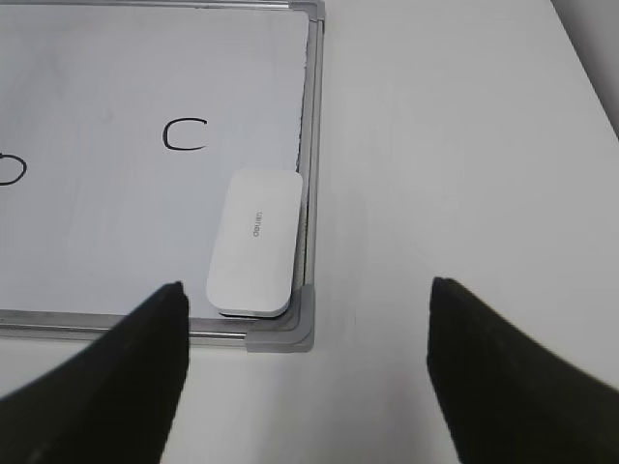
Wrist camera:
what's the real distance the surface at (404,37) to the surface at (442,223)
11 inches.
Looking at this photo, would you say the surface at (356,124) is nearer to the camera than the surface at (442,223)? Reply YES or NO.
NO.
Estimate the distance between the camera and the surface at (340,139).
18 inches.
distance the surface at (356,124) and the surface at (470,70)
6 inches.
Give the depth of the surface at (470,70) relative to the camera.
21 inches.
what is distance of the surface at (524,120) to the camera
19 inches.
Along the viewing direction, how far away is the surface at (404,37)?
23 inches.
